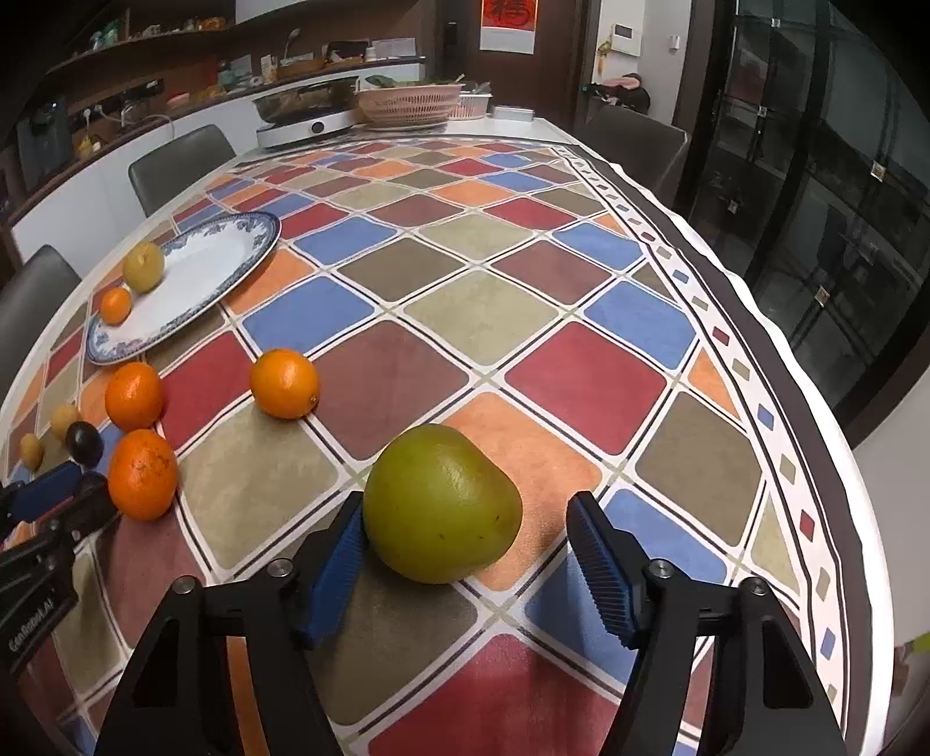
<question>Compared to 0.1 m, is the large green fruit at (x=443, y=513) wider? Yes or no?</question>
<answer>No</answer>
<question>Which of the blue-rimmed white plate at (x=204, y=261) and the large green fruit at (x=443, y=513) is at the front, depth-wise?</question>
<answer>large green fruit</answer>
